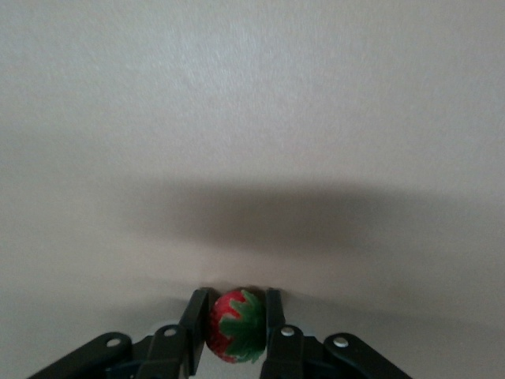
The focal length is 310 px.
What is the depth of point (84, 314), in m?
0.162
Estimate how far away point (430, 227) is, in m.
0.147
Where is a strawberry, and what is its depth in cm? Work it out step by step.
Position in the image: (235, 325)
Opposite edges: (236, 290), (236, 362)
Size in the image = 362 - 290 = 72 px
Physical size ≈ 3.1 cm
Distance from the camera = focal length * physical size / size in the image = 310 * 3.1 / 72 = 13.3 cm
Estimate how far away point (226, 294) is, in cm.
14.9
